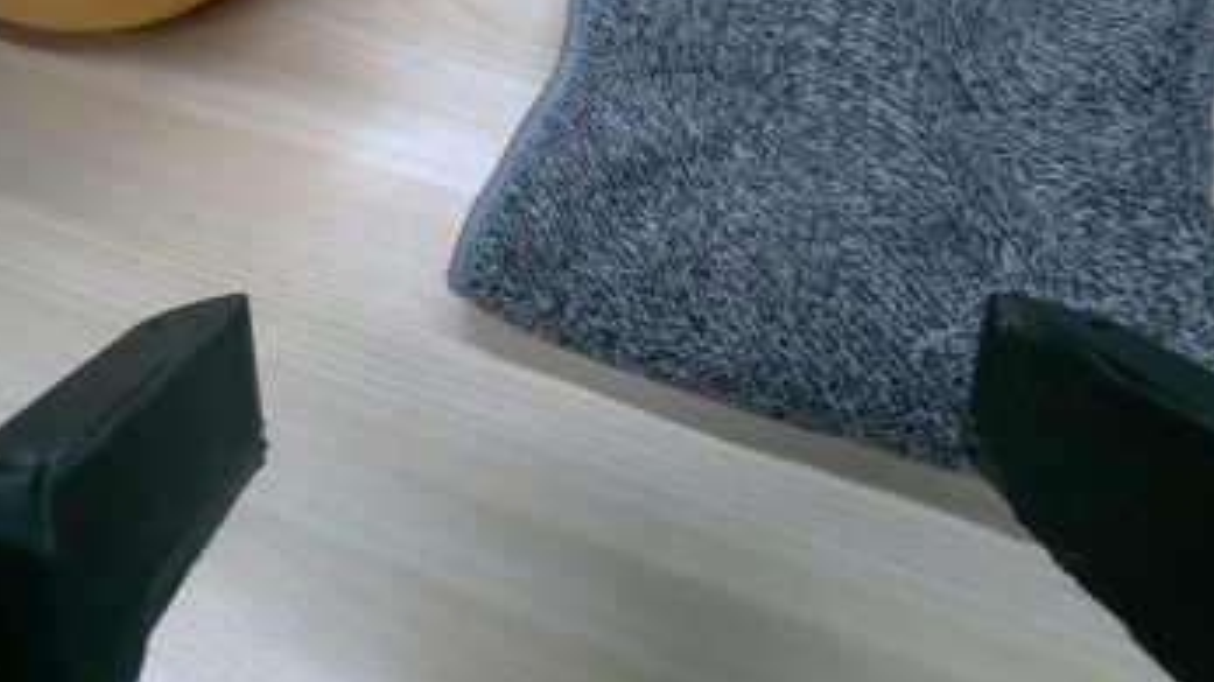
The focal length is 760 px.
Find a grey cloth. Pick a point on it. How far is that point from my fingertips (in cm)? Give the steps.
Where the fingertips would meet: pixel (604, 313), depth ≈ 11.2 cm
Grey cloth: pixel (890, 148), depth ≈ 15.1 cm
Ahead = object depth − fingertip depth = 15.1 − 11.2 = 3.9 cm
Right of the fingertips ≈ 6.0 cm
Down from the fingertips ≈ -3.1 cm
Distance = √(ahead² + right² + down²) = √(3.9² + 6.0² + (-3.1)²) = 7.8 cm
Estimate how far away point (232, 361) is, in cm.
8.0
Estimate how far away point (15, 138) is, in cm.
19.5
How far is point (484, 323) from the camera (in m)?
0.164
